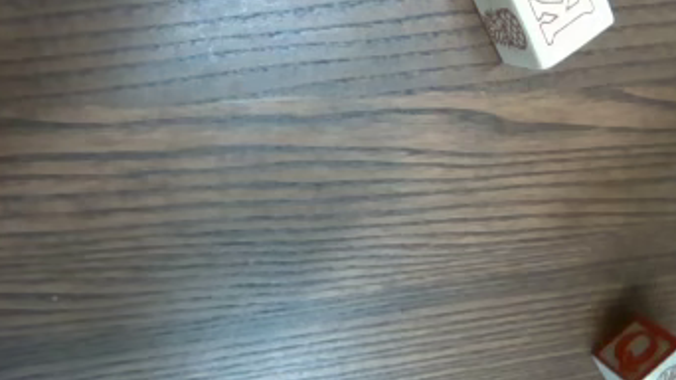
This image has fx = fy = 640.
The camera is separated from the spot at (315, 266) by 22.9 centimeters.
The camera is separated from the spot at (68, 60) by 19.2 centimeters.
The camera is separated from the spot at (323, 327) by 23.6 centimeters.
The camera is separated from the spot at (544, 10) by 19.4 centimeters.
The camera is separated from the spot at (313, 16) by 20.7 centimeters.
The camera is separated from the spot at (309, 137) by 21.6 centimeters.
